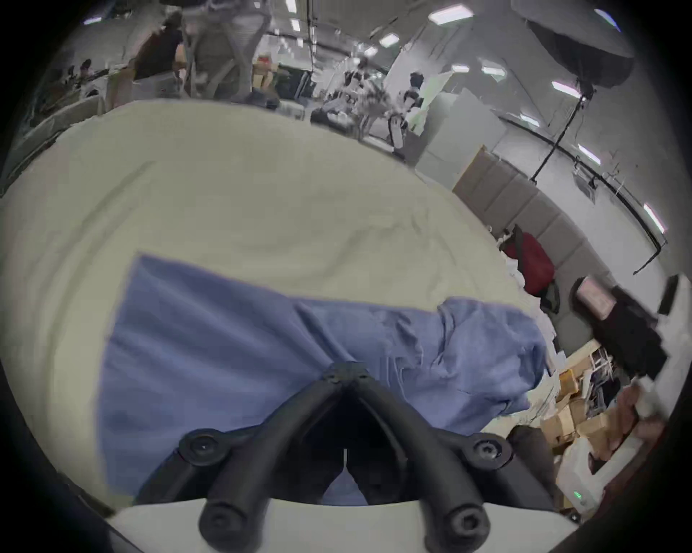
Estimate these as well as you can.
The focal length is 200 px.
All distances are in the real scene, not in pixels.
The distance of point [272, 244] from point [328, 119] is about 3606 mm.
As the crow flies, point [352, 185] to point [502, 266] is 586 mm.
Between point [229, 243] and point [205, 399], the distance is 139 mm.
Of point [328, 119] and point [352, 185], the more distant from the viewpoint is point [328, 119].
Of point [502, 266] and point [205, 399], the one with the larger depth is point [502, 266].
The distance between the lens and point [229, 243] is 177 mm.
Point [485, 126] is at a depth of 2074 mm.
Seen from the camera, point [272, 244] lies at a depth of 202 mm.
